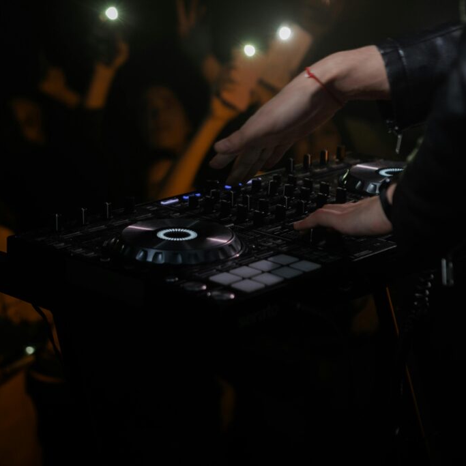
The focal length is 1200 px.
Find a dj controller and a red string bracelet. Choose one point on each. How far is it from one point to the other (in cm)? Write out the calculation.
Dj controller: pixel (211, 240), depth ≈ 140.0 cm
Red string bracelet: pixel (324, 86), depth ≈ 147.0 cm
Difference across the image ≈ 23.3 cm
Depth difference = 147.0 - 140.0 = 7.0 cm
Distance = sqrt(difference across the image^2 + depth difference^2) = sqrt(23.3^2 + 7.0^2) = 24.3 cm
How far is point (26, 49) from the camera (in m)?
1.591
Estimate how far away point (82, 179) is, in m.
1.707
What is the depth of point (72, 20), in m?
1.635
